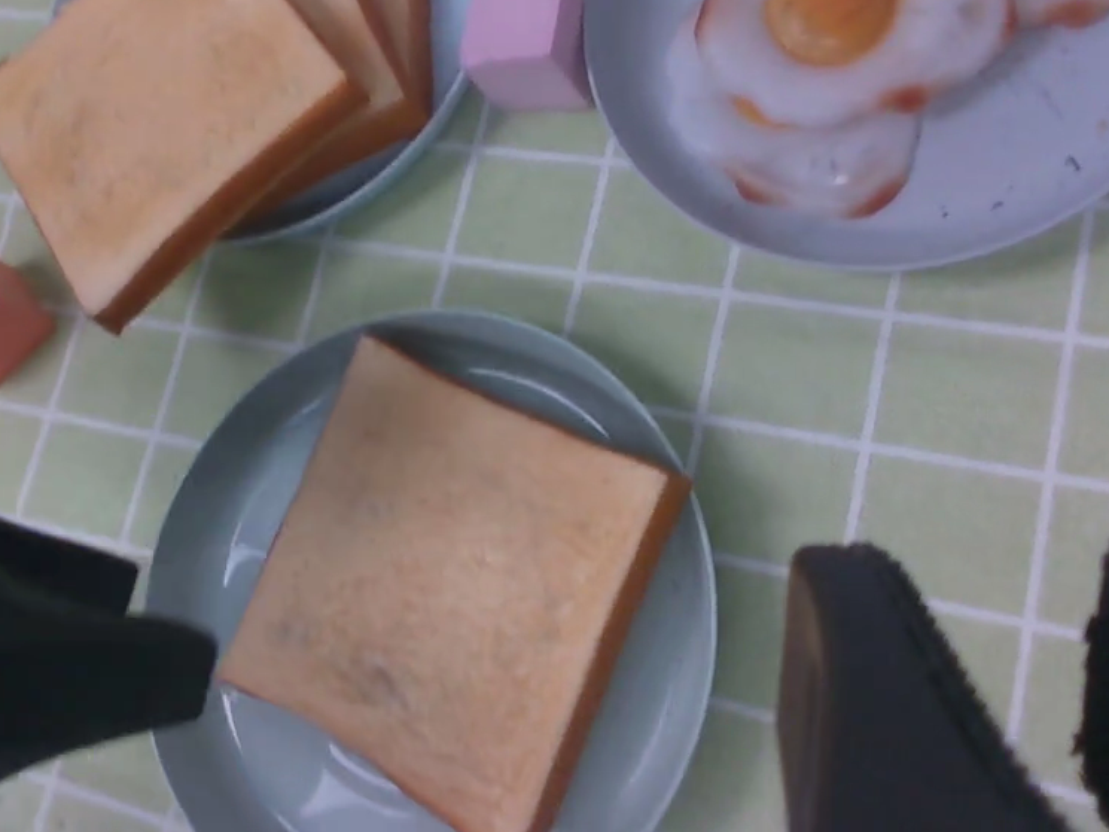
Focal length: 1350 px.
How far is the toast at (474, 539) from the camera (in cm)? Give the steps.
True span ≈ 11.2 cm
Endpoints: (377, 766), (527, 416)
Span in pixels = √((527 − 377)² + (766 − 416)²) = 381 px
Distance from the camera = focal length × true span ÷ span in pixels = 1350 × 11.2 ÷ 381 = 39.7 cm
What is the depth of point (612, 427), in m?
0.410
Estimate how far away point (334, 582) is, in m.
0.417
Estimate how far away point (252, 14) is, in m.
0.456
